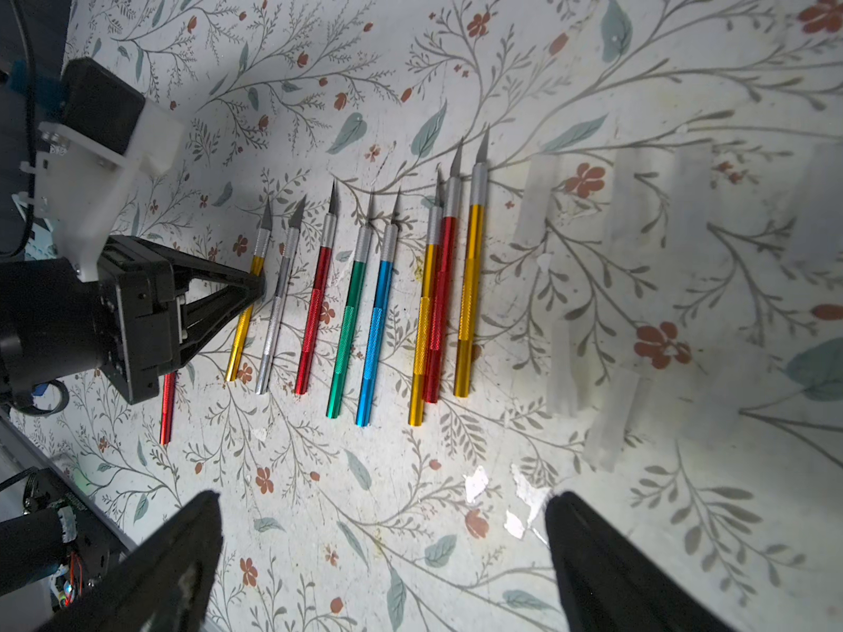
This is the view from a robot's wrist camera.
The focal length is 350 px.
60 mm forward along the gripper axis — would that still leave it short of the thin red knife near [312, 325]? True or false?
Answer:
True
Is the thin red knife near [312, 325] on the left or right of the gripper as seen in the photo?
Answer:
Left
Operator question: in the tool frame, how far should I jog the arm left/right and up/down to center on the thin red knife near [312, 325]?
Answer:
Left: 53 mm, then down: 25 mm
